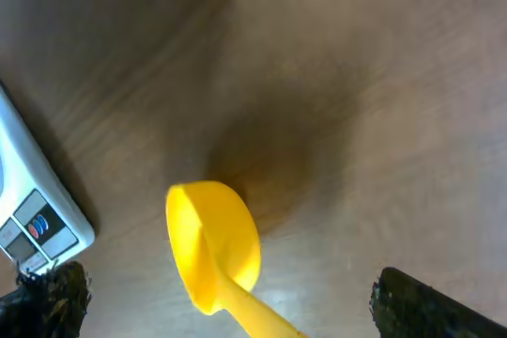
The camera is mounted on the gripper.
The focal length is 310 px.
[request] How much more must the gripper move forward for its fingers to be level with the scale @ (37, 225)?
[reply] 0.149 m
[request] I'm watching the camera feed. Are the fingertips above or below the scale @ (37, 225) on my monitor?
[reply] below
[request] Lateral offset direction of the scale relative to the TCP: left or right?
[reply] left
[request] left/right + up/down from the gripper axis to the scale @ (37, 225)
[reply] left by 0.175 m / down by 0.086 m
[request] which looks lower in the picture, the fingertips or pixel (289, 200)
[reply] the fingertips
